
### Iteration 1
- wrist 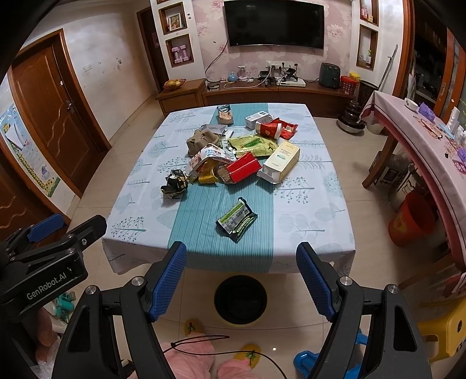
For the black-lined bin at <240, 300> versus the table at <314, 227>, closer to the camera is the table.

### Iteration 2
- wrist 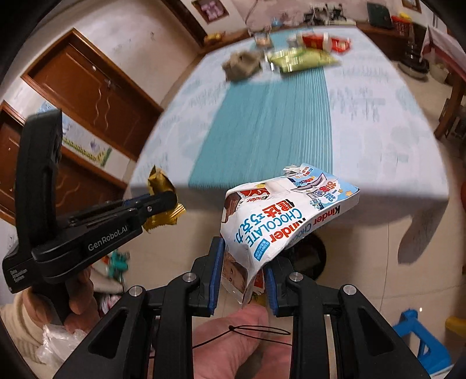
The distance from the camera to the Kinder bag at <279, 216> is 10.1 cm.
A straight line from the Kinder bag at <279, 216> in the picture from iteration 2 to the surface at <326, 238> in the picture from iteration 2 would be 73.7 cm long.

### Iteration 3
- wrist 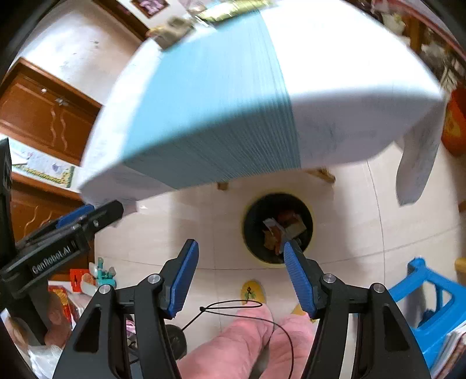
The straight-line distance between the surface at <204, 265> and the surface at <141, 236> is 57.8 cm.
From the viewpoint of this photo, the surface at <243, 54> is 16.8 cm away.

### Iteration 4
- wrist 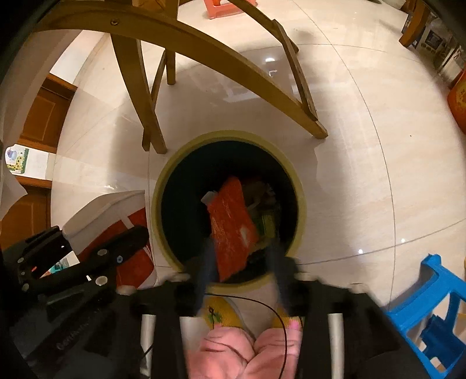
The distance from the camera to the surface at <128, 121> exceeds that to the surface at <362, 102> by 25.8 cm.
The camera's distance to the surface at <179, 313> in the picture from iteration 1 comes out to 82.2 cm.
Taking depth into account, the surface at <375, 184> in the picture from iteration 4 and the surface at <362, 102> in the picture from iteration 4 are 25.8 cm apart.
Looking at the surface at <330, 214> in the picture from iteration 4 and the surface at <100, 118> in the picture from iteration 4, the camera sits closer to the surface at <330, 214> in the picture from iteration 4.
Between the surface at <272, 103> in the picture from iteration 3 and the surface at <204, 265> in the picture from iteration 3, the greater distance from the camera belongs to the surface at <204, 265> in the picture from iteration 3.
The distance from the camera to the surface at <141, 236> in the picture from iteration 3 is 111.0 cm.
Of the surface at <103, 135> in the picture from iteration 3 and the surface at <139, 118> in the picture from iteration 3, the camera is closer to the surface at <139, 118> in the picture from iteration 3.
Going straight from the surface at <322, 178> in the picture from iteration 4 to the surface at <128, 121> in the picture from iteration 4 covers 82.1 cm.
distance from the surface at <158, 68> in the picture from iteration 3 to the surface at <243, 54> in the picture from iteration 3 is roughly 20.3 cm
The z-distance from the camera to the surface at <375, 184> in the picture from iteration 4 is 38.2 cm.
